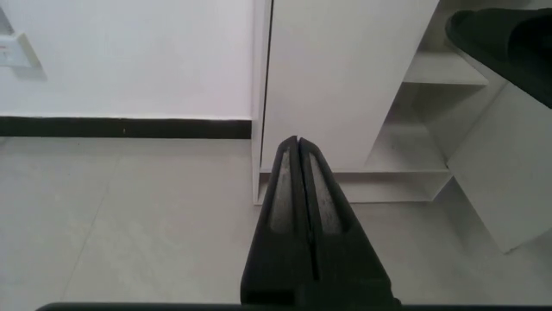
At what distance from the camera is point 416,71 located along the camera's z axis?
0.478 m

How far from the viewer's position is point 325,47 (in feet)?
1.166

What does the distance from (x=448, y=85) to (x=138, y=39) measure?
607mm

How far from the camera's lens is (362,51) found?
0.365m

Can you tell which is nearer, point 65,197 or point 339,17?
point 339,17

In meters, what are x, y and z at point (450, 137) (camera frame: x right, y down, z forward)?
(0.346, -0.037, 0.541)

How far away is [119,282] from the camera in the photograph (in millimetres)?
453

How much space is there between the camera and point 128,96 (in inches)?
23.63

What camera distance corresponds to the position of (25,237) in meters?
0.488

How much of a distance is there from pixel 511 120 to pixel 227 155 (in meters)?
0.536

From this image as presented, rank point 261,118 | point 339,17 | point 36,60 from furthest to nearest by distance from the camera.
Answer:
point 36,60, point 261,118, point 339,17

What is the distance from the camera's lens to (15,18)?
0.488 meters

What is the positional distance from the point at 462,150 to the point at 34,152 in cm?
88.1

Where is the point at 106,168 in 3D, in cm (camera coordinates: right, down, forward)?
(-36.2, 2.4, 60.5)

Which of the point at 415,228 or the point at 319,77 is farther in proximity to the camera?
the point at 415,228

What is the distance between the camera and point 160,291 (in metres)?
0.449

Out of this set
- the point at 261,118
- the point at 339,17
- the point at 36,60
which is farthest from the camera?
the point at 36,60

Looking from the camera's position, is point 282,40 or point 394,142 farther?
point 394,142

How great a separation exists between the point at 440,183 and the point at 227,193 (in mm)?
456

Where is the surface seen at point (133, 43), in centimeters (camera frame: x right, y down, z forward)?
(-26.7, -21.6, 53.3)

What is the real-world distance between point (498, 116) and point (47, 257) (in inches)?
30.61

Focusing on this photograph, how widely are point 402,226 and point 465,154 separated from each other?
7.65 inches

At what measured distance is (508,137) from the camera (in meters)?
0.426
